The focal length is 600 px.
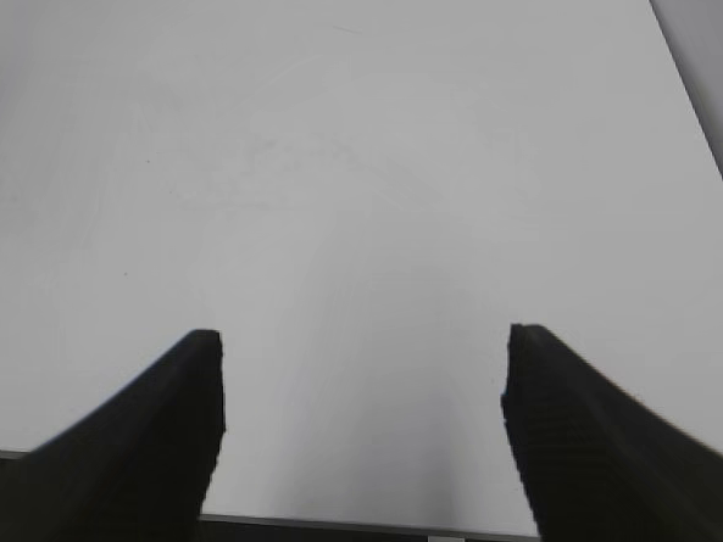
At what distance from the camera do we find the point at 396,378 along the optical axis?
373 mm

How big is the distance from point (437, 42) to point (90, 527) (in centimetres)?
57.8

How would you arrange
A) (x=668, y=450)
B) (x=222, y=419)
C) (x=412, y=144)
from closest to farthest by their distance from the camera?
(x=668, y=450) < (x=222, y=419) < (x=412, y=144)

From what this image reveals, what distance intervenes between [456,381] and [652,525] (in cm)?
31.2

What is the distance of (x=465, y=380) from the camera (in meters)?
0.375

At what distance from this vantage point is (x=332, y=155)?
479 millimetres

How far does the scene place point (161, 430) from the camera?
0.295ft

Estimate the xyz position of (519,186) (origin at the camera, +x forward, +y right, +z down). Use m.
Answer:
(0.474, 0.127, -0.067)

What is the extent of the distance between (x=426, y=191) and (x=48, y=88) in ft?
1.059

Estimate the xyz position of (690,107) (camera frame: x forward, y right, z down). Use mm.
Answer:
(546, 304, -151)

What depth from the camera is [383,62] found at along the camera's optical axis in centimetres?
55.2

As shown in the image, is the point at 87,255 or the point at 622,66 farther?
the point at 622,66

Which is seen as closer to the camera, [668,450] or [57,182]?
[668,450]

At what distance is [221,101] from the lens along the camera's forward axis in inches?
19.85

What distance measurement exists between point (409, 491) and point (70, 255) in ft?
0.876

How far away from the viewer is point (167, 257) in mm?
411

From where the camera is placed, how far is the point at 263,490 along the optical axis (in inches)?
13.02

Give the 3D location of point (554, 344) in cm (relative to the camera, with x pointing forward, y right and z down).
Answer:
(10.8, 3.5, 1.3)

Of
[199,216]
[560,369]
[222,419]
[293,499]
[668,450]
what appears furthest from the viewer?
[199,216]

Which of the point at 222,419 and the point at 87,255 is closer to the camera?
the point at 222,419

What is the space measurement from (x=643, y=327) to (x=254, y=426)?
0.264 meters

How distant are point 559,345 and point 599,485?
32 mm

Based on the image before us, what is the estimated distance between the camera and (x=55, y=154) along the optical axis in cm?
45.7
